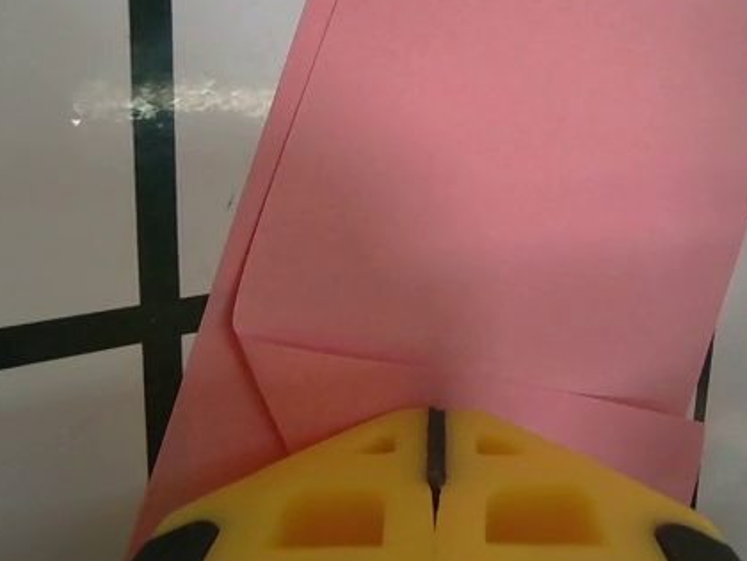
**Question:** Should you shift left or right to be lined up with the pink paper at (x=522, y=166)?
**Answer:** right

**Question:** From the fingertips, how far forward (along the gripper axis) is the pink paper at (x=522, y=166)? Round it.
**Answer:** about 2 cm

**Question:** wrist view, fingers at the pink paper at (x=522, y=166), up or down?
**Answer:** up

